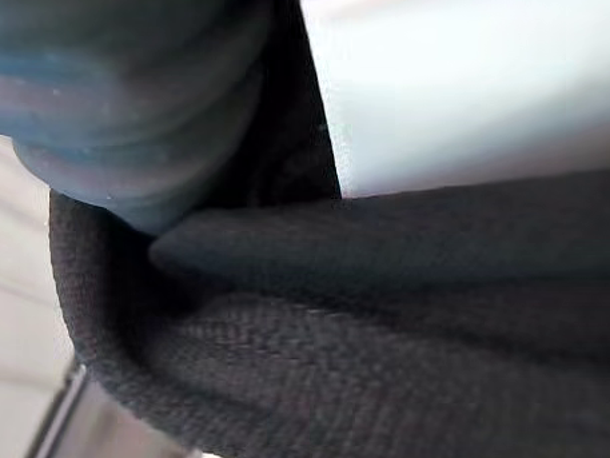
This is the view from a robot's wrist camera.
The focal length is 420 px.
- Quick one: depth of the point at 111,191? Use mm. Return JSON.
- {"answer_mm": 60}
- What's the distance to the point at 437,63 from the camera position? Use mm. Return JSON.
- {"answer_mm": 64}
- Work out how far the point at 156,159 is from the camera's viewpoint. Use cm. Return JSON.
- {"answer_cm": 5.7}
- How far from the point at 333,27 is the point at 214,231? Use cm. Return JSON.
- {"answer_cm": 3.4}
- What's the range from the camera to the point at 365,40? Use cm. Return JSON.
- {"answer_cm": 6.1}
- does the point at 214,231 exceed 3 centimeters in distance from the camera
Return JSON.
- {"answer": true}
